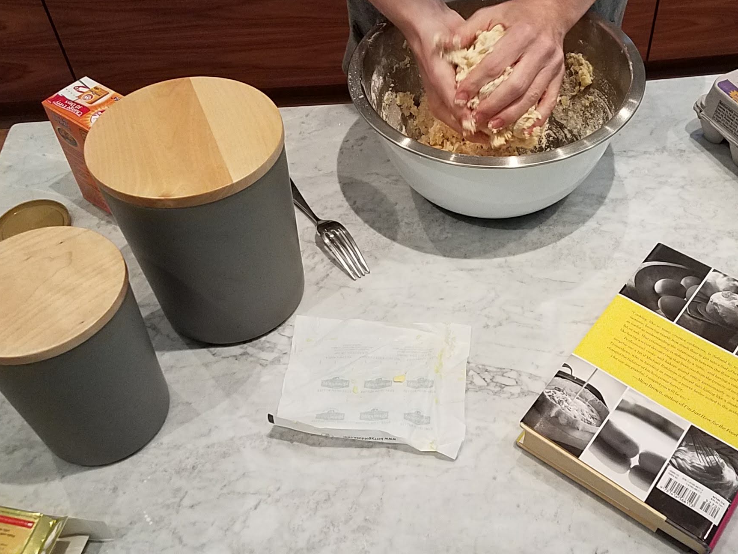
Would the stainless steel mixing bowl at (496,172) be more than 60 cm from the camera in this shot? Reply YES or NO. YES
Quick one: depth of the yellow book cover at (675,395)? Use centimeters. 75.4 cm
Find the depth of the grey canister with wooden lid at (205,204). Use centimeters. 68.7 cm
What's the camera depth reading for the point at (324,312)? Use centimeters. 84.9 cm
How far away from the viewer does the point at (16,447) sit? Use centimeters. 75.4 cm
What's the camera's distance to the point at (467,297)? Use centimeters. 86.2 cm
